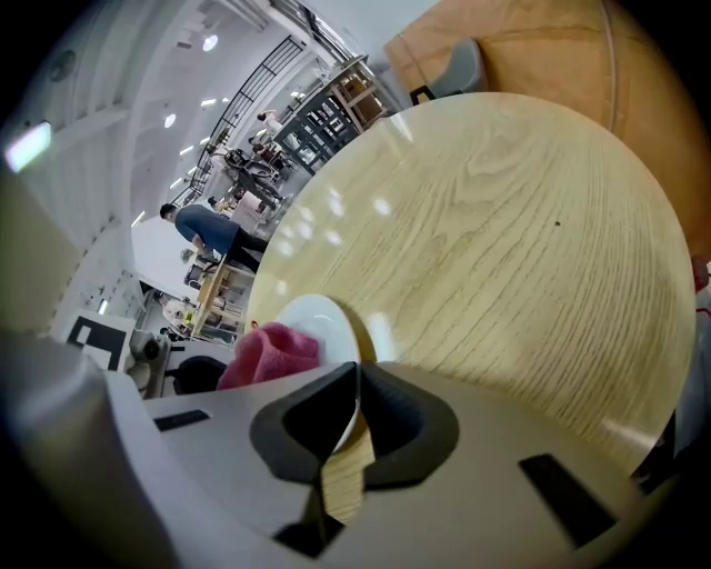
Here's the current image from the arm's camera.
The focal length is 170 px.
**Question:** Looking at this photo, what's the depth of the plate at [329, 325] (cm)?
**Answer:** I'd say 14.9 cm.

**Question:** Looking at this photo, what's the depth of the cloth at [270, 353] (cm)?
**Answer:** I'd say 13.1 cm.

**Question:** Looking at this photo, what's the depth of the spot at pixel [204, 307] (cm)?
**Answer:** I'd say 139.7 cm.

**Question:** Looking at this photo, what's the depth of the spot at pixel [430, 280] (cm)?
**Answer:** I'd say 10.7 cm.

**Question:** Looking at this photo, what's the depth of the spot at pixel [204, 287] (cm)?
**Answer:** I'd say 164.9 cm.

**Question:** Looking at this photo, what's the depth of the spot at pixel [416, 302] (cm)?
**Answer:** I'd say 10.8 cm.

